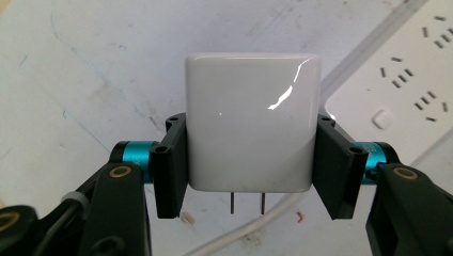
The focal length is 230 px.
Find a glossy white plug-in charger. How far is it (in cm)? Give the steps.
Position in the image: (252, 91)
Endpoints: (253, 53), (253, 191)
Size in the image = 191 - 53 = 138 px
Physical size: about 5.3 cm
Distance = focal length * physical size / size in the image = 230 * 5.3 / 138 = 8.8 cm
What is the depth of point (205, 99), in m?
0.085
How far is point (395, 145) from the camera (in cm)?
18.5
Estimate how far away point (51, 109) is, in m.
0.238
